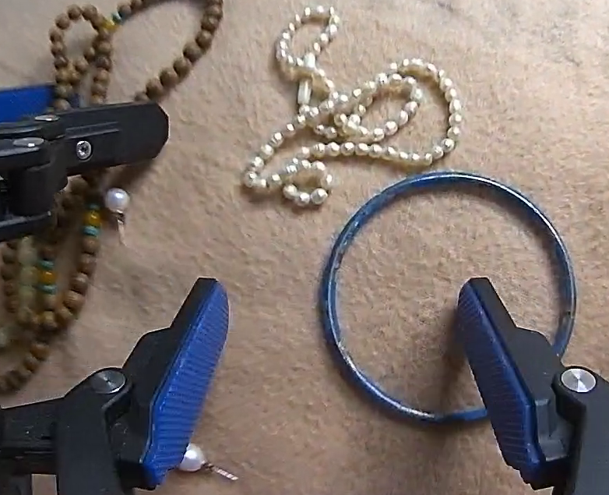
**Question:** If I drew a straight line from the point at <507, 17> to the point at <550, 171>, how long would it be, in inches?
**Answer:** 2.3 inches

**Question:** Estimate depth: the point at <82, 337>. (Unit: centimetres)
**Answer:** 15.0 centimetres

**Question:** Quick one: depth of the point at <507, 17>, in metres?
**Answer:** 0.140 metres

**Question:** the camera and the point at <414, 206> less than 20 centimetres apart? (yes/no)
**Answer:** yes

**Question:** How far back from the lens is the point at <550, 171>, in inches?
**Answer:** 5.0 inches

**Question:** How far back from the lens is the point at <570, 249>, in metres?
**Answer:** 0.121 metres

